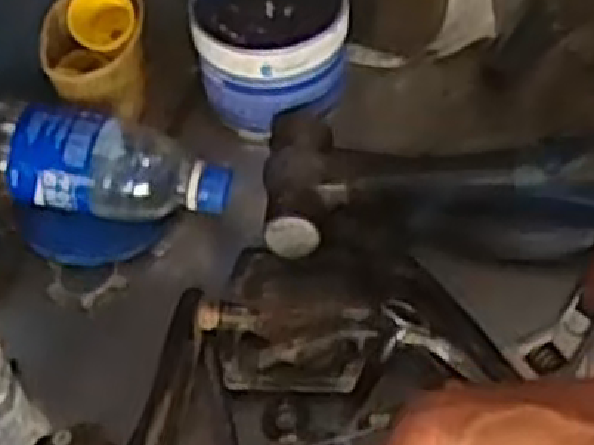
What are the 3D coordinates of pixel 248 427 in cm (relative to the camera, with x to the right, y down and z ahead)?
(-2.8, 11.8, 61.6)

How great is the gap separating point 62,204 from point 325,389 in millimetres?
207

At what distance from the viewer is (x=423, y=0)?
751mm

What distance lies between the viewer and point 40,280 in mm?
674

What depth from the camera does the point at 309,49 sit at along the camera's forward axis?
0.663m

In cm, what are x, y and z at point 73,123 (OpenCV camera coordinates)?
(-13.7, -6.1, 66.1)

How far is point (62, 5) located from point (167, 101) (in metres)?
0.106

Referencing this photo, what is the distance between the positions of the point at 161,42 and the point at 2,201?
16.1cm

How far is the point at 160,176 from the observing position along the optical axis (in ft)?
2.192

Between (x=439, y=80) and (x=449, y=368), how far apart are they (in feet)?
0.854

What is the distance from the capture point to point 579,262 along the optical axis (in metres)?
0.642

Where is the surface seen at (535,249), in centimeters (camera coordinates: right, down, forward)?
(14.3, 1.6, 64.4)

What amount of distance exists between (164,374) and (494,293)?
0.210 m

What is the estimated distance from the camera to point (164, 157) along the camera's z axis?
0.678m

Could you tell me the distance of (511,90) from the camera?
738mm

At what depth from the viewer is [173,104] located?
748 millimetres

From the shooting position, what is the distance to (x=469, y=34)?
0.765 metres
